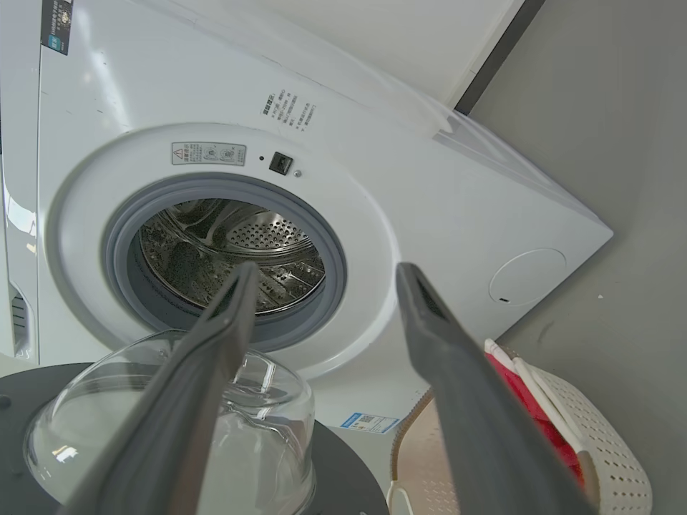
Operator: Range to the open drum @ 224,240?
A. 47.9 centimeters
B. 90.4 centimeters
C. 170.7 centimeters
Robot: B
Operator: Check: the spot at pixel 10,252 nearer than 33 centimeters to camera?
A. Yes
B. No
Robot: B
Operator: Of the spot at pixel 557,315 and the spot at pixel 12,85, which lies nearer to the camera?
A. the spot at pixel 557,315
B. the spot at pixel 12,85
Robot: B
